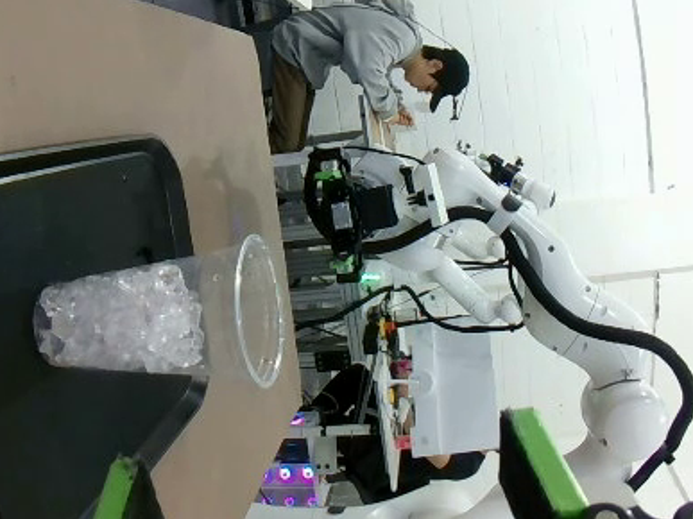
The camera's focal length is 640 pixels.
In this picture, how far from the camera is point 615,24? Approx. 3.498 m
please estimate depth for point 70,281 Approx. 0.391 m
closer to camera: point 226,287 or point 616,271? Point 226,287
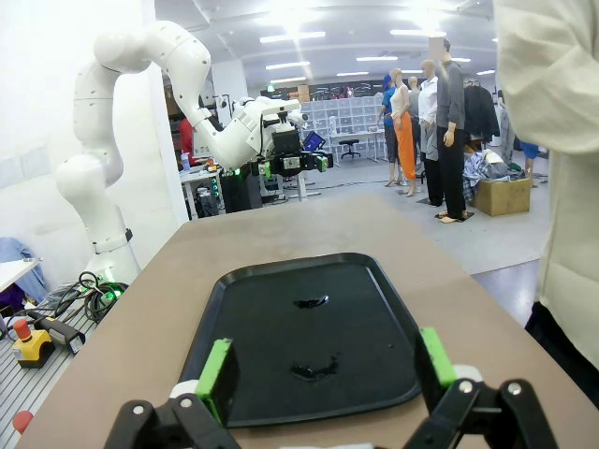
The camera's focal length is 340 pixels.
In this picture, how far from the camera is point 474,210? Approx. 3.325 m
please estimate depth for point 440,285 Approx. 0.424 m
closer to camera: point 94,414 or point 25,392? Point 94,414
